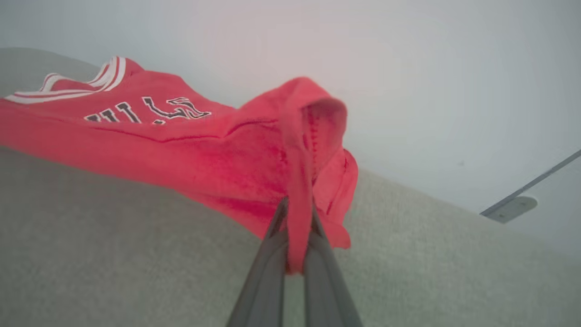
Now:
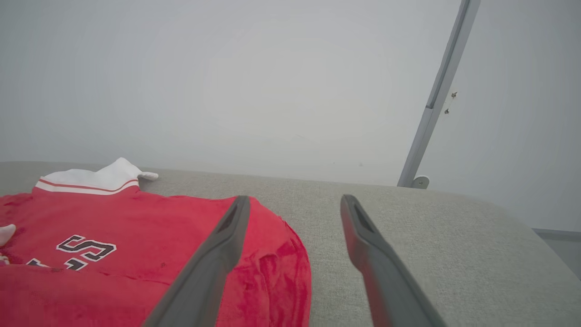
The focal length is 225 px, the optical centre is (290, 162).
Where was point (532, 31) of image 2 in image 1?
out of view
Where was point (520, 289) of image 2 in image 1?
out of view
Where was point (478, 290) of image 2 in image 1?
out of view
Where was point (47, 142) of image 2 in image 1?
[56, 36]
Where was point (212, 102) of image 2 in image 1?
[251, 22]
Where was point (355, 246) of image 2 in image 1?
on the gripper
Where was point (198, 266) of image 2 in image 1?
on the gripper
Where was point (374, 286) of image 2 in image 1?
on the gripper
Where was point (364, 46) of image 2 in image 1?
out of view
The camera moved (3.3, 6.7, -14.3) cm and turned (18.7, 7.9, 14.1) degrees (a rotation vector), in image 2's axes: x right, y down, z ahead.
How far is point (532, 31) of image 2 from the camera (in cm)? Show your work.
Match in image 1: out of view, so can't triangulate
Depth by eye ≈ 46.3 cm
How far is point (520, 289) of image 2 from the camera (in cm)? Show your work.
Match in image 1: out of view, so can't triangulate
Depth by eye ≈ 24.0 cm
